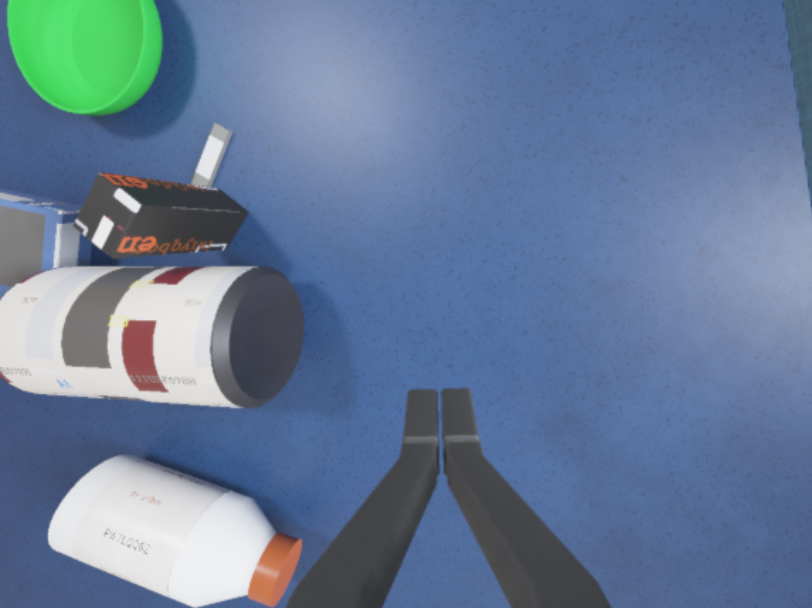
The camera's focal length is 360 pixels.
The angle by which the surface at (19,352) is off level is 1 deg.
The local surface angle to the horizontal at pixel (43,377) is 24 deg.
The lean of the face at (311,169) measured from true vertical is 90 deg.
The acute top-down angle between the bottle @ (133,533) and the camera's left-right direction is 12 deg.
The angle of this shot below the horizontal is 72 deg.
